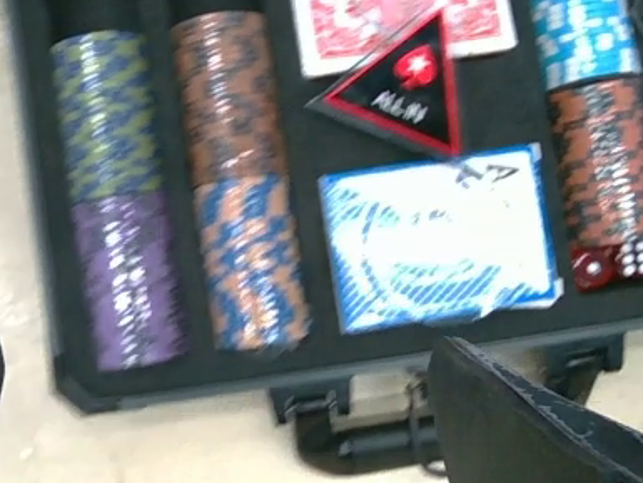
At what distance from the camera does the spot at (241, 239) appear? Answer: roughly 28.6 centimeters
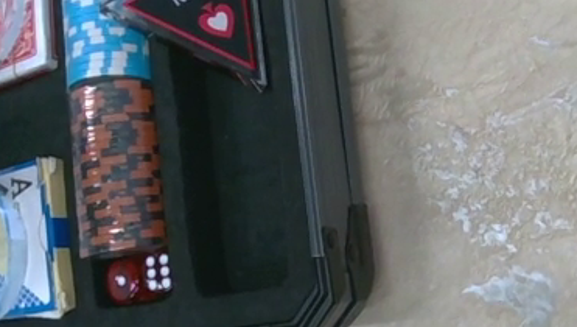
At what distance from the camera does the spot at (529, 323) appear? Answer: roughly 24.4 centimeters
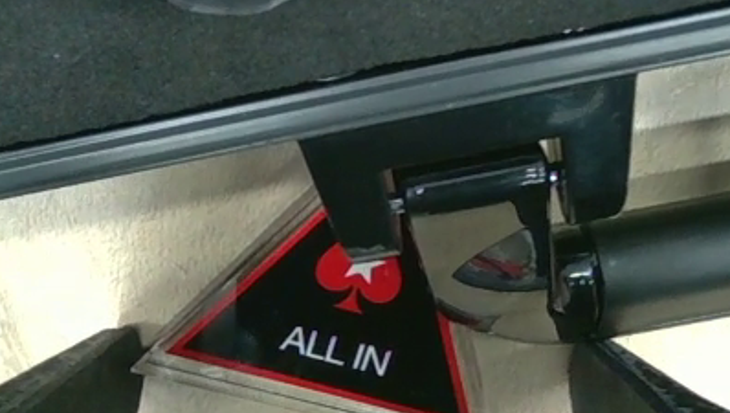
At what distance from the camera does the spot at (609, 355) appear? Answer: roughly 12.7 centimeters
